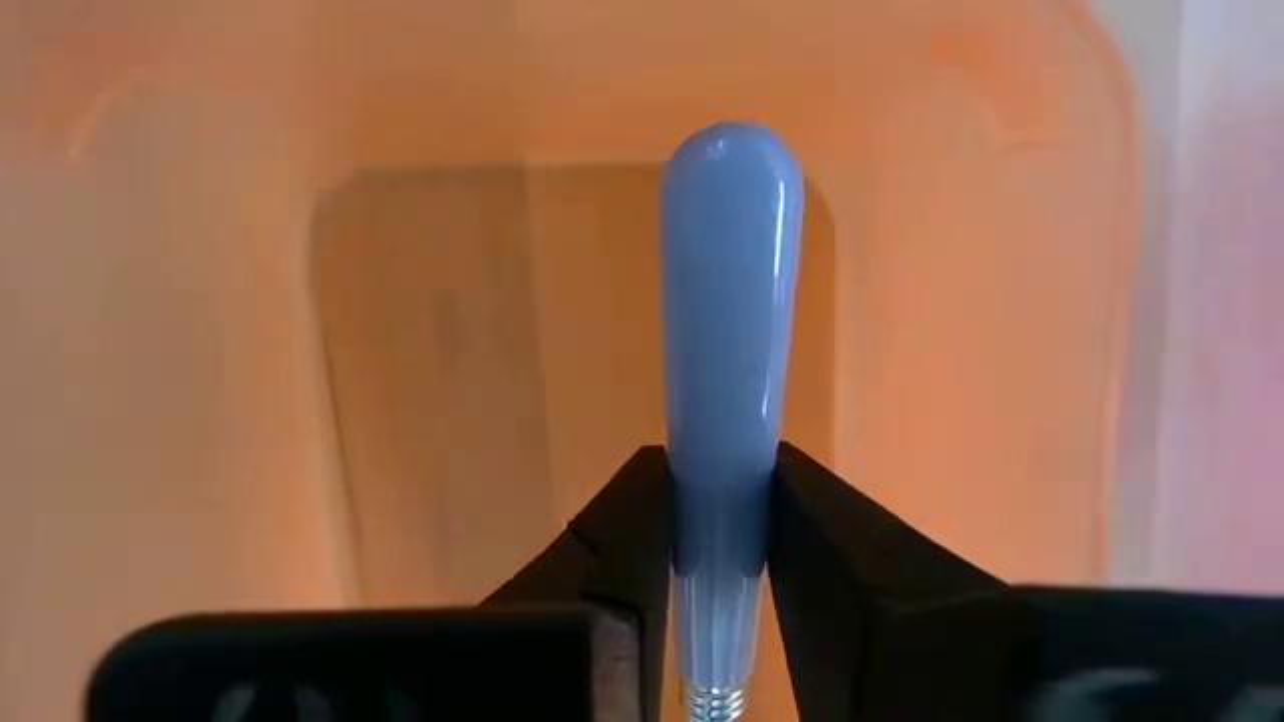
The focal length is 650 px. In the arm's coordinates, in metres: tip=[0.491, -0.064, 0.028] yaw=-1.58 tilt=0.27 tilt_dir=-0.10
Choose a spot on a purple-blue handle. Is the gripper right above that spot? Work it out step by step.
Purple-blue handle: at (733, 301)
Going straight down, the gripper lands at: (717, 473)
Offset right in the picture: about -0.001 m
Offset up in the picture: about 0.029 m
Picture right, in the arm's axes = (cos(yaw), sin(yaw)) = (cos(-1.58), sin(-1.58)) = (-0.009, -1.000)
Picture up, in the arm's axes = (-sin(yaw), cos(yaw)) = (1.000, -0.009)
Move = offset right * picture right + offset up * picture up = -0.001 * (-0.009, -1.000) + 0.029 * (1.000, -0.009) = (0.029, 0.001) m
Target = tip + move = (0.491, -0.064) + (0.029, 0.001) = (0.520, -0.063) m
Length of the move = sqrt(0.029^2 + 0.001^2) = 0.029 m
Lined up (within 0.02 m)? 0.029 >= 0.02, so no
